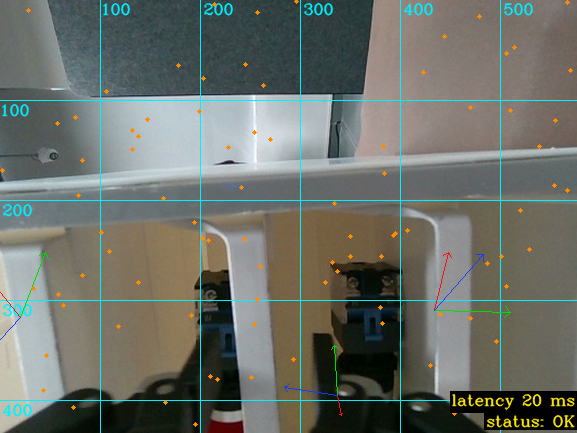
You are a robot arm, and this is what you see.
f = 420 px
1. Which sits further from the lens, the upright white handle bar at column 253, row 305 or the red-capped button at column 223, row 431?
red-capped button
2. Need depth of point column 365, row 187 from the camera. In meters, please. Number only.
0.123
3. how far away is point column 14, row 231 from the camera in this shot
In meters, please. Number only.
0.127
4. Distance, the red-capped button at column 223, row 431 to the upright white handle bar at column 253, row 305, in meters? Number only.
0.093
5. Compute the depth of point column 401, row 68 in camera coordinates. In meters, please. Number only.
0.437
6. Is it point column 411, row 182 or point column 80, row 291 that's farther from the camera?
point column 80, row 291
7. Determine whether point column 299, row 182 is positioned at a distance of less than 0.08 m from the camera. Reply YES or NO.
NO
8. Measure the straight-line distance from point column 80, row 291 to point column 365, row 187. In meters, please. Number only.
0.105
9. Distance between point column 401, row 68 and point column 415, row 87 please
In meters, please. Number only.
0.046
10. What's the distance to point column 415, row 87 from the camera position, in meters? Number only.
0.403
